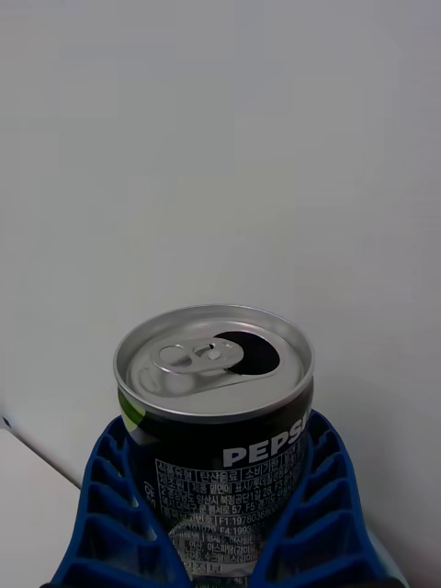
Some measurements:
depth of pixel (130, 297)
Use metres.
0.291 metres.
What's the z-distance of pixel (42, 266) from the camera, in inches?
Somewhere near 14.5 inches.
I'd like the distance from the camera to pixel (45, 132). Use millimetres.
Roughly 281 millimetres.
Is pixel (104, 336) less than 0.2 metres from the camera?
No.
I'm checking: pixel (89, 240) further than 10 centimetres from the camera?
Yes.
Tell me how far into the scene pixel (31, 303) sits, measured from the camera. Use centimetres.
Its depth is about 42.1 centimetres.
